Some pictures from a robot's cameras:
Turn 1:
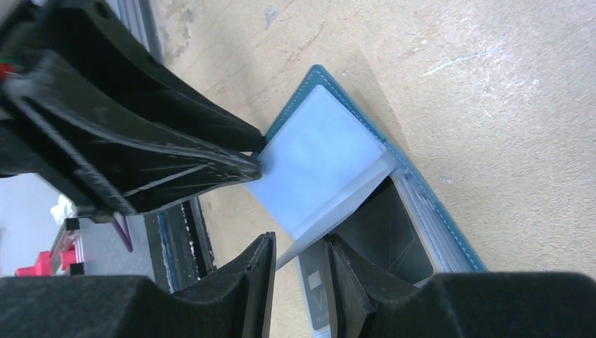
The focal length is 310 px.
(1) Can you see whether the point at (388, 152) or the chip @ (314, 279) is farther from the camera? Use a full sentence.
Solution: Of the point at (388, 152) and the chip @ (314, 279), the one sitting further away is the chip @ (314, 279).
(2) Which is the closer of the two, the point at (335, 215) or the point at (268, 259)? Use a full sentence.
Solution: Of the point at (335, 215) and the point at (268, 259), the lower depth value goes to the point at (268, 259).
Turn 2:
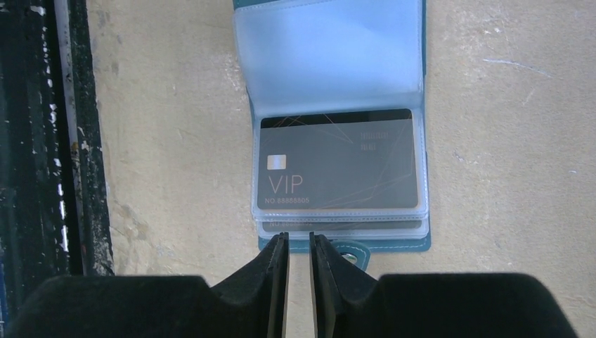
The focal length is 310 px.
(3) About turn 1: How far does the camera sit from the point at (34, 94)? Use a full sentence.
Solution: The point at (34, 94) lies at roughly 10.7 centimetres from the camera.
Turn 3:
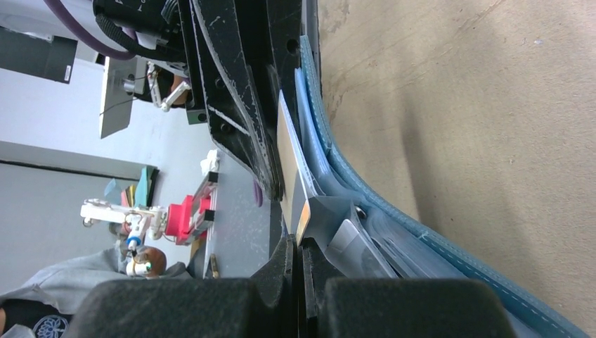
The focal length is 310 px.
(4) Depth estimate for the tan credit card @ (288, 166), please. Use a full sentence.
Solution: As far as I can tell, the tan credit card @ (288, 166) is 14.0 centimetres from the camera.
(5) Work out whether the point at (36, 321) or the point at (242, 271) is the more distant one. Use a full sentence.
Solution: Of the point at (36, 321) and the point at (242, 271), the one sitting further away is the point at (36, 321).
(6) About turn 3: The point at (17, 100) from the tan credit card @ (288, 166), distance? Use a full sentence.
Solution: The Euclidean distance from the point at (17, 100) to the tan credit card @ (288, 166) measures 324.1 centimetres.
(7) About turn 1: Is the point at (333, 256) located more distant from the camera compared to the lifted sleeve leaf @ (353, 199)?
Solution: No.
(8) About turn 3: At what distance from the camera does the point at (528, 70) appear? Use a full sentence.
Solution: The point at (528, 70) appears at a camera distance of 16.1 centimetres.
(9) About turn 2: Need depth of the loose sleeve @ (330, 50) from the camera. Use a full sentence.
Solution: The distance from the camera to the loose sleeve @ (330, 50) is 16.5 centimetres.
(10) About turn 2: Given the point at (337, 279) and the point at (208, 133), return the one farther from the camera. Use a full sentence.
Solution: Of the point at (337, 279) and the point at (208, 133), the more remote from the camera is the point at (208, 133).
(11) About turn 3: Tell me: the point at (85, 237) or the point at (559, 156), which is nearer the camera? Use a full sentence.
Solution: In the comparison between the point at (85, 237) and the point at (559, 156), the closer to the camera is the point at (559, 156).
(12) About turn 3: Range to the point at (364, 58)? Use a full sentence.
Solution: The estimated depth of the point at (364, 58) from the camera is 30.7 centimetres.
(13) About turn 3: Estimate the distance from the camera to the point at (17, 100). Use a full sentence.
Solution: The distance from the camera to the point at (17, 100) is 239.3 centimetres.
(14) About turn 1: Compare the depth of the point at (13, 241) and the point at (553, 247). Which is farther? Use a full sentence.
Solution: Depth comparison of the point at (13, 241) and the point at (553, 247): the farther is the point at (13, 241).
